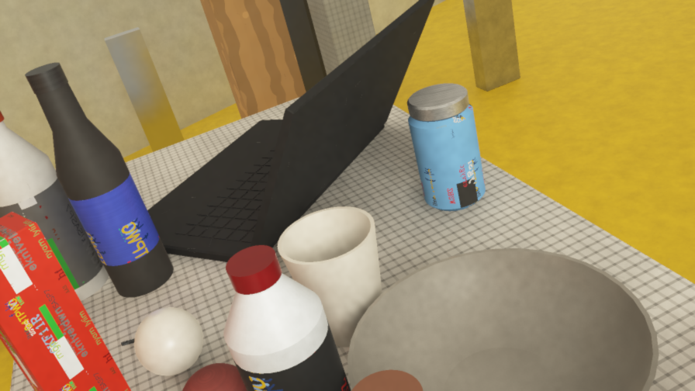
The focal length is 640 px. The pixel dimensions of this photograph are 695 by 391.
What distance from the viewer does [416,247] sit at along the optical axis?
1.963ft

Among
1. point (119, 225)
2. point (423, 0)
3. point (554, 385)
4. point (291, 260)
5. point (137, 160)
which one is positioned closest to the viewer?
point (554, 385)

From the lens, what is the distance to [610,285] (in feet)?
1.395

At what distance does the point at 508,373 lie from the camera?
438mm

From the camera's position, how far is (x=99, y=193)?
1.919 feet

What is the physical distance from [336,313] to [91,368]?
17.2 centimetres

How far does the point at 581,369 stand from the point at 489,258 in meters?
0.102

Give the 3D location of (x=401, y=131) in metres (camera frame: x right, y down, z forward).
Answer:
(0.069, -0.082, 0.827)

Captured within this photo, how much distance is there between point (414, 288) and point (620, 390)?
0.512 ft

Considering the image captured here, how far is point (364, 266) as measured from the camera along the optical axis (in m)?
0.468

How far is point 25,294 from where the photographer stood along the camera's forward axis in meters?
0.371

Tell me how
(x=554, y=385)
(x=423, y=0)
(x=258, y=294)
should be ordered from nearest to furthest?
(x=258, y=294), (x=554, y=385), (x=423, y=0)

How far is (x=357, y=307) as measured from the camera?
1.579 ft

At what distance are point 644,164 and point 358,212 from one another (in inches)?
84.04

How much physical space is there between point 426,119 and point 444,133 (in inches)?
0.85

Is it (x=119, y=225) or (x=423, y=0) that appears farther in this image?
(x=423, y=0)

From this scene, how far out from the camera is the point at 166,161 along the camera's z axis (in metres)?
0.932

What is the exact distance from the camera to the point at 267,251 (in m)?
0.376

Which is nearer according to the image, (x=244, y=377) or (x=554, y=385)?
(x=244, y=377)

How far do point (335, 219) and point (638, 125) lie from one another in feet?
7.931

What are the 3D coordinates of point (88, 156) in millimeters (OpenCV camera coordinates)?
(-232, -35, 574)

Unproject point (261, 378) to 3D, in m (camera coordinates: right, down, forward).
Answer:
(-0.051, 0.107, 0.377)

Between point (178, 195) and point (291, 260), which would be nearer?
point (291, 260)
